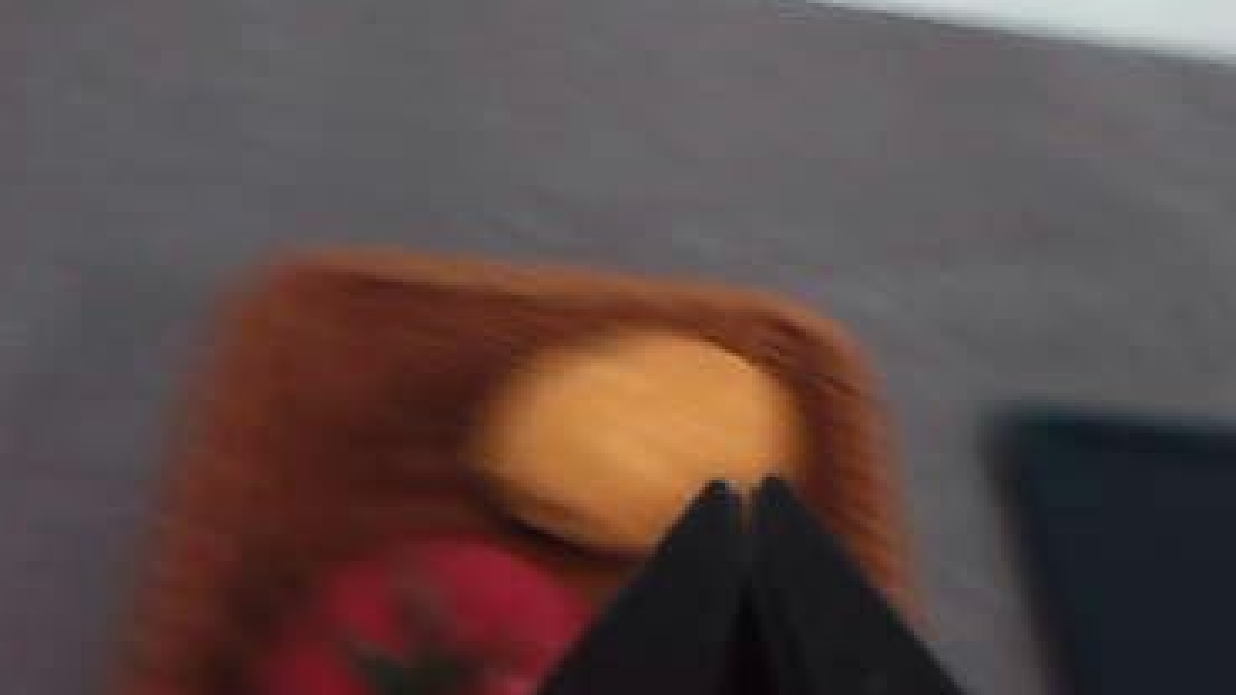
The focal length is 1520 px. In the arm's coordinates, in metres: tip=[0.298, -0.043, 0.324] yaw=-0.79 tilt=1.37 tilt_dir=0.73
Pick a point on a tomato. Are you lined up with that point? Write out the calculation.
Tomato: at (398, 693)
Going straight down, the gripper lands: below the picture
Offset right in the picture ≈ -0.037 m
Offset up in the picture ≈ 0.145 m
Picture right, in the arm's axes = (cos(yaw), sin(yaw)) = (cos(-0.79), sin(-0.79)) = (0.704, -0.710)
Picture up, in the arm's axes = (-sin(yaw), cos(yaw)) = (0.710, 0.704)
Move = offset right × picture right + offset up × picture up = -0.037 × (0.704, -0.710) + 0.145 × (0.710, 0.704) = (0.077, 0.128) m
New position = tip + move = (0.298, -0.043) + (0.077, 0.128) = (0.375, 0.085) m
Distance to move = √(0.077² + 0.128²) = 0.149 m
Lined up (within 0.02 m)? 0.149 ≥ 0.02, so no
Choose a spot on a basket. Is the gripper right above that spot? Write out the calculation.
Basket: at (193, 599)
Going straight down, the gripper lands: below the picture
Offset right in the picture ≈ -0.091 m
Offset up in the picture ≈ 0.170 m
Picture right, in the arm's axes = (cos(yaw), sin(yaw)) = (cos(-0.79), sin(-0.79)) = (0.704, -0.710)
Picture up, in the arm's axes = (-sin(yaw), cos(yaw)) = (0.710, 0.704)
Move = offset right × picture right + offset up × picture up = -0.091 × (0.704, -0.710) + 0.170 × (0.710, 0.704) = (0.057, 0.184) m
New position = tip + move = (0.298, -0.043) + (0.057, 0.184) = (0.355, 0.141) m
Distance to move = √(0.057² + 0.184²) = 0.193 m
Lined up (within 0.02 m)? 0.193 ≥ 0.02, so no
